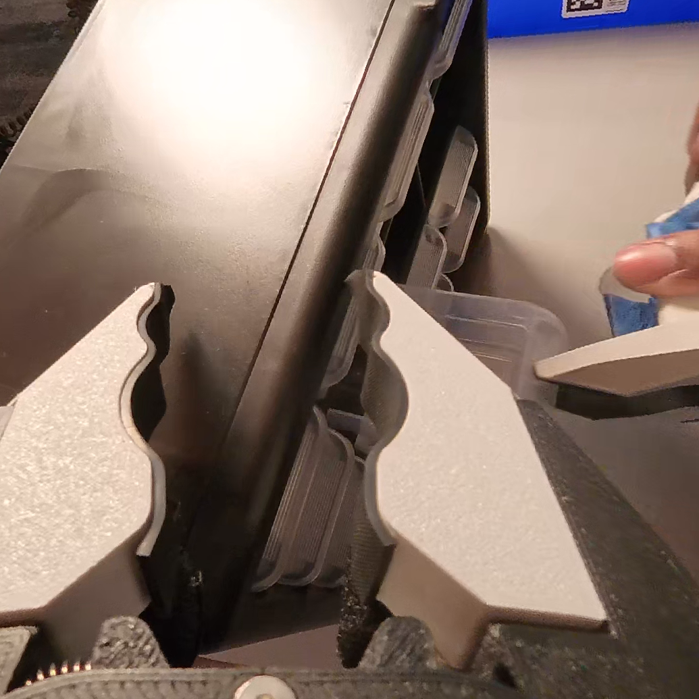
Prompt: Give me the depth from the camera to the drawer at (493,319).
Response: 9 inches.

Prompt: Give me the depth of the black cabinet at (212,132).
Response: 7 inches.

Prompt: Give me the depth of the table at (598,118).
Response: 16 inches.

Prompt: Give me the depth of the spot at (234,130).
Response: 7 inches.

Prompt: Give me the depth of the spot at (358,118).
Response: 7 inches.

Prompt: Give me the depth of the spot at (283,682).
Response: 2 inches.

